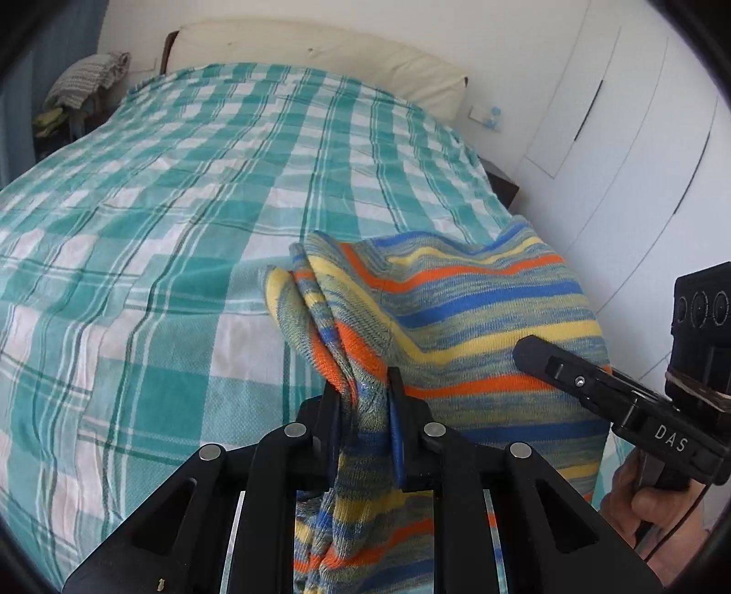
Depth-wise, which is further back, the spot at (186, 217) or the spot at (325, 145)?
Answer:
The spot at (325, 145)
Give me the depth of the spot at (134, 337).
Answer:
217 mm
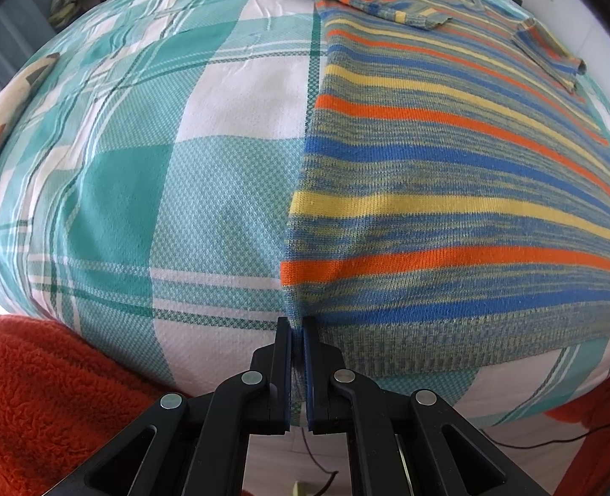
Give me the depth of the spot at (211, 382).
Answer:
125 mm
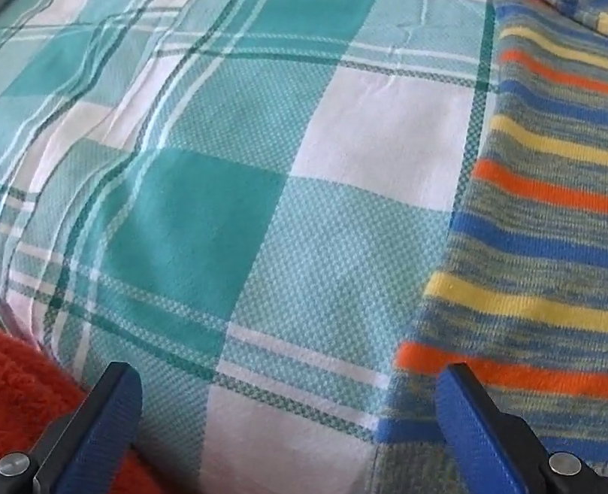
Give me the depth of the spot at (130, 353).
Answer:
193 mm
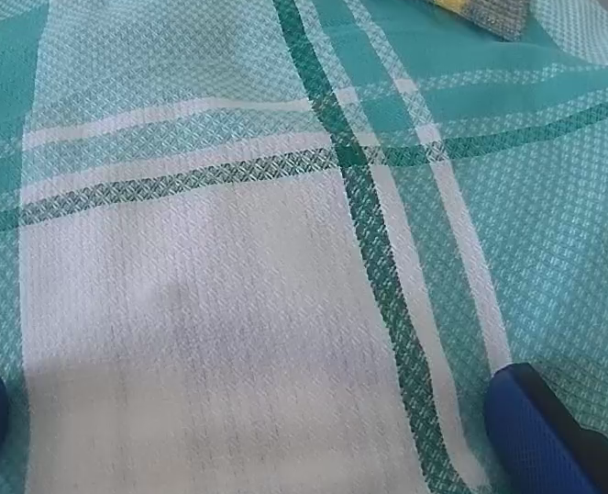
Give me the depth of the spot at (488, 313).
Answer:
102 mm
